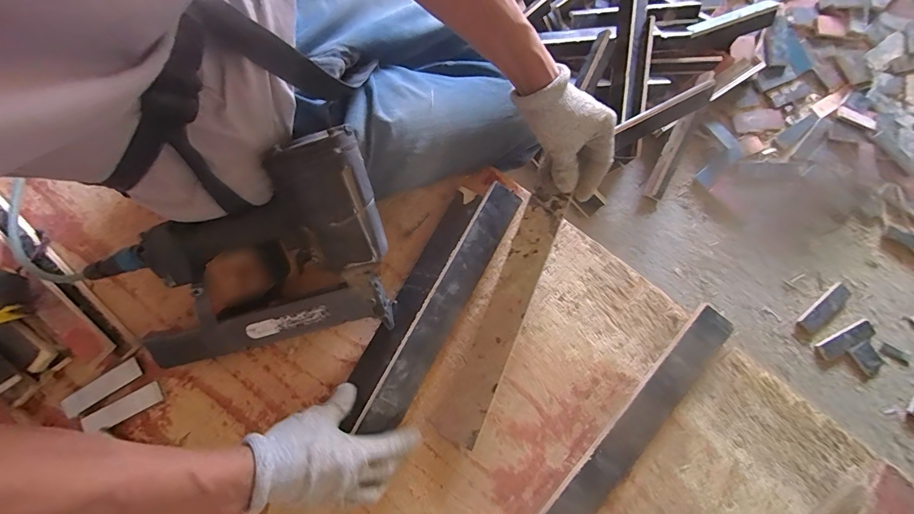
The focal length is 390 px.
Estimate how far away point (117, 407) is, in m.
0.488
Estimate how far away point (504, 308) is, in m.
0.474
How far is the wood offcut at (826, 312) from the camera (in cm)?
112.6
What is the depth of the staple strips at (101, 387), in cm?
49.7
